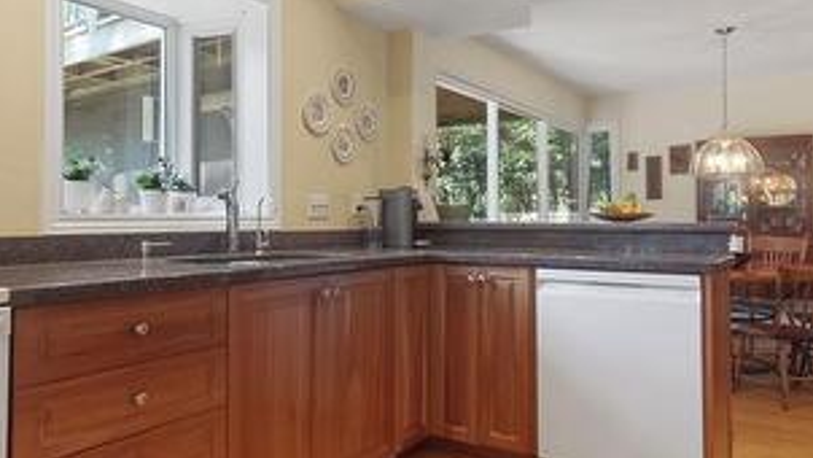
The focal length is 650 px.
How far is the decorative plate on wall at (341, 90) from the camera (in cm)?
338.3
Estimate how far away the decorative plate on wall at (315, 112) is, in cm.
320.5
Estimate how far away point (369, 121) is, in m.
3.56
